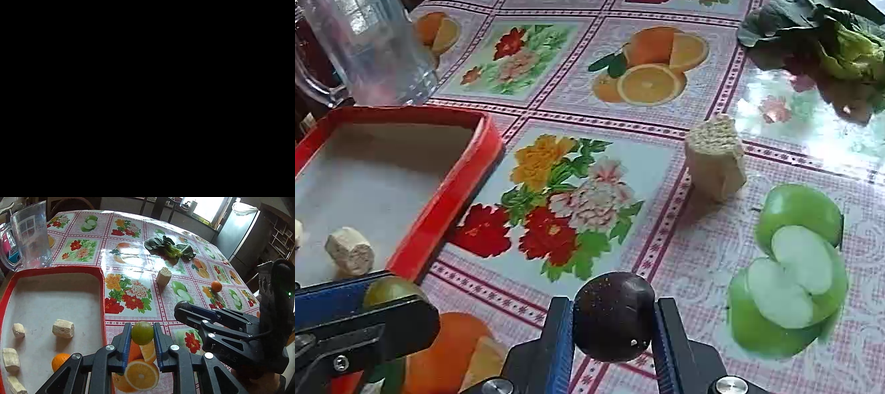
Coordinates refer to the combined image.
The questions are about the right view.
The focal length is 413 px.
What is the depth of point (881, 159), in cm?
18.4
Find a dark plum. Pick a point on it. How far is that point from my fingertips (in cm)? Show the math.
Where the fingertips would meet: at (612, 317), depth ≈ 12.9 cm
Dark plum: at (615, 313), depth ≈ 11.1 cm
Forward = object depth − fingertip depth = 11.1 − 12.9 = -1.8 cm
Right of the fingertips ≈ 0.0 cm
Down from the fingertips ≈ -0.6 cm
Straight-line distance = √(forward² + right² + down²) = √((-1.8)² + 0.0² + (-0.6)²) = 1.9 cm
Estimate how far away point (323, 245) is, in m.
0.230
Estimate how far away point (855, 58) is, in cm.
20.5
